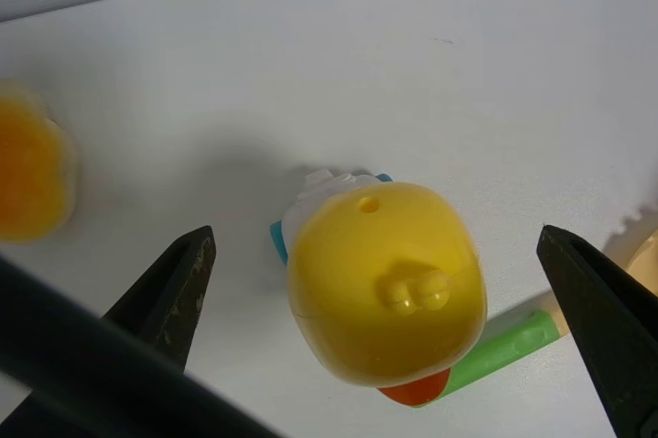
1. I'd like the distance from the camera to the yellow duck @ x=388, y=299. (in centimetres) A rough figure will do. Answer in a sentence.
Measured from the camera, the yellow duck @ x=388, y=299 is 9 centimetres away.
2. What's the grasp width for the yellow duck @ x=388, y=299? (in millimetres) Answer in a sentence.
The breadth of the yellow duck @ x=388, y=299 is about 45 millimetres.
